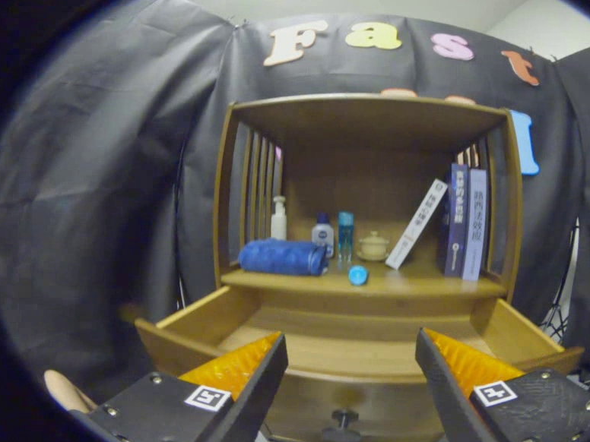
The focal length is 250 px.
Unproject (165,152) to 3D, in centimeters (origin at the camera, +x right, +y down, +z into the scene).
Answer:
(-45.4, -26.8, 73.6)

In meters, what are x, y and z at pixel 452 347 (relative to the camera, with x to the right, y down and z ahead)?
(0.077, 0.075, 0.093)

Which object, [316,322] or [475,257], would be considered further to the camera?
[316,322]

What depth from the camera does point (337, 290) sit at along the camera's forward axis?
0.380m

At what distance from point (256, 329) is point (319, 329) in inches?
4.96

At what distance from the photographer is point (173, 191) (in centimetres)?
78.7

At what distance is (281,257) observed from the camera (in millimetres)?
469

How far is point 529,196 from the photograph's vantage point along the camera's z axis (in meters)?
0.577

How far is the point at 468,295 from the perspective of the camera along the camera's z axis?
32.2 cm

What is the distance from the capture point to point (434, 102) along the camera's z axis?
0.352 m

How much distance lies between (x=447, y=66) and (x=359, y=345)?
1146 millimetres

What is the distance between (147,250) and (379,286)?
0.695 metres

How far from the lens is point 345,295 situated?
37.3 centimetres

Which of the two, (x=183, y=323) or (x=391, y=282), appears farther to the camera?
(x=391, y=282)

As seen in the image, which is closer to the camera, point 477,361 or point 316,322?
point 477,361

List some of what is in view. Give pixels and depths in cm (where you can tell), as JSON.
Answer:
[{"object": "small white bottle", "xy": [322, 235], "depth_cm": 66.2}, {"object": "rolled blue towel", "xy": [283, 257], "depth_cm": 46.8}, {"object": "white pump bottle", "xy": [277, 220], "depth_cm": 66.8}, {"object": "table", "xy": [393, 284], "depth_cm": 39.5}, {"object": "dark cloth wall", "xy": [89, 184]}, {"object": "little lidded pot", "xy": [374, 246], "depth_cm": 59.0}]

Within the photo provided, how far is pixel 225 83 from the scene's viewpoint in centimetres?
86.3

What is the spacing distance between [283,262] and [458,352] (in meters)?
0.391
